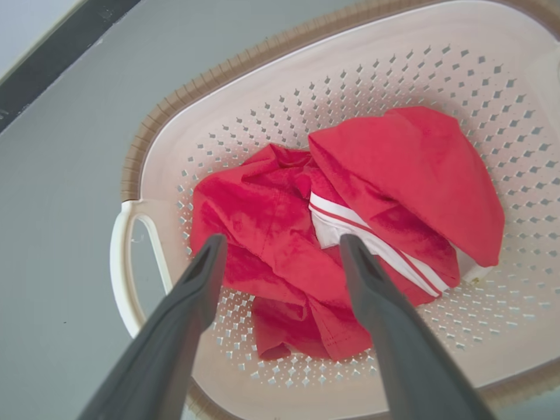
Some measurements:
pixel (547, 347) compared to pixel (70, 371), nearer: Pixel (547, 347)
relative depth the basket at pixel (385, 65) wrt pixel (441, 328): -31 mm
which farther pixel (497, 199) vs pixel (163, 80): Pixel (163, 80)
